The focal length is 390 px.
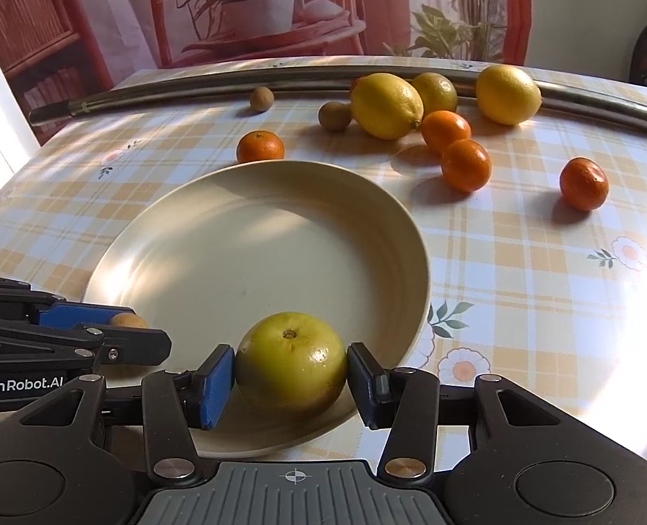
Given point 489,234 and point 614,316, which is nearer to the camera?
point 614,316

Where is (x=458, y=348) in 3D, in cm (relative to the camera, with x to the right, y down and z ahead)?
(7.0, 4.4, 19.1)

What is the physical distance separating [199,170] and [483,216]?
236 mm

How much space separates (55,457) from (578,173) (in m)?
0.299

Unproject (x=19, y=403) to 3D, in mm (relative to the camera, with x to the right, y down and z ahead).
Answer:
(-95, 46, 91)

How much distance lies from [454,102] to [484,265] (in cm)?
16.9

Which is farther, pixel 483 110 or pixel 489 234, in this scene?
pixel 483 110

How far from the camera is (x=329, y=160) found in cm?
31.3

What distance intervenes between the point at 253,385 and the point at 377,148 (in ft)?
0.796

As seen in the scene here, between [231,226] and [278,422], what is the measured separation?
0.494ft

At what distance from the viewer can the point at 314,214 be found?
0.853 ft

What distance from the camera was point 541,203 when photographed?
0.251 m

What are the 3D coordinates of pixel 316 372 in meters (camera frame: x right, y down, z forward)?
(-0.002, 0.037, 0.129)

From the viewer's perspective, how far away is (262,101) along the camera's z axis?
37.6cm

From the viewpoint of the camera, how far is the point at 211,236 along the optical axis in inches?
10.14

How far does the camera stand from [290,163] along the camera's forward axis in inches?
10.37

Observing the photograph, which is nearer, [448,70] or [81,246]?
[81,246]

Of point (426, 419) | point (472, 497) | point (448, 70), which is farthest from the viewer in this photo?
point (448, 70)

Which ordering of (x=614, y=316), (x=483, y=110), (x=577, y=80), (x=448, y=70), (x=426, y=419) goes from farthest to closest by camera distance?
(x=577, y=80)
(x=448, y=70)
(x=483, y=110)
(x=614, y=316)
(x=426, y=419)

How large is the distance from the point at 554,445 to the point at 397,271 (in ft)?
0.511

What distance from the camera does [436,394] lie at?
8.5cm

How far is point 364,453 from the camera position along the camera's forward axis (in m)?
0.162

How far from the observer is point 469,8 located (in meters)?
0.747
